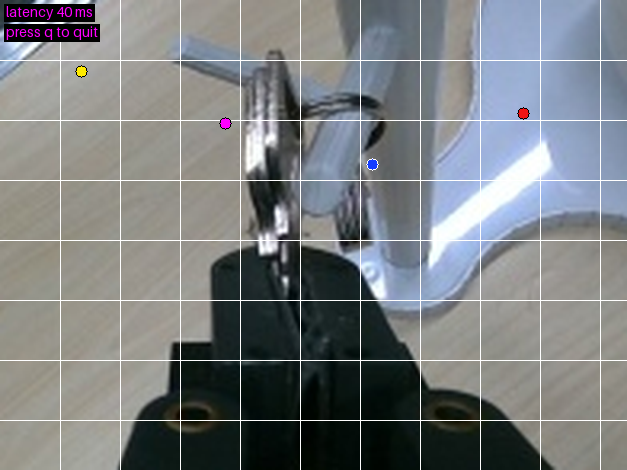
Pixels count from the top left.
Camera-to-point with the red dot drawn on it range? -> 32.1 cm
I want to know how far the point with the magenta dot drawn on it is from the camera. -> 35.4 cm
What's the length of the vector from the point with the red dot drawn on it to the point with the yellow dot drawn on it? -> 22.9 cm
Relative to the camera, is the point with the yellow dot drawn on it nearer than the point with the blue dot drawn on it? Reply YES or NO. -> NO
